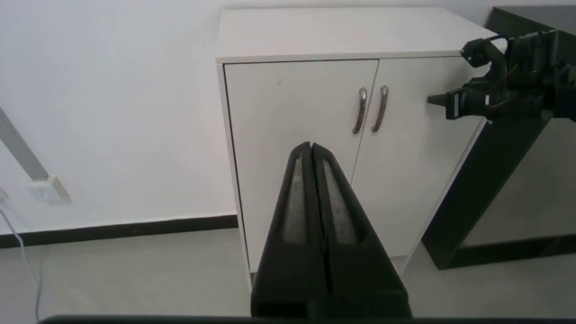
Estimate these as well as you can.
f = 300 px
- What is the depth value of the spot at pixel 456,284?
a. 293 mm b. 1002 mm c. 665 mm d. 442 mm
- b
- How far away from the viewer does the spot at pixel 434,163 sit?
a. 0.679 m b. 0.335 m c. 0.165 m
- a
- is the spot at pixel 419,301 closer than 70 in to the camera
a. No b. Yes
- b
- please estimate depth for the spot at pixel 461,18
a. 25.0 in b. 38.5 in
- a
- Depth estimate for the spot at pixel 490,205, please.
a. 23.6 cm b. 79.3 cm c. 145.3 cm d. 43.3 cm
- b
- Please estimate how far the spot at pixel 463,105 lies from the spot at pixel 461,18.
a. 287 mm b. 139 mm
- a
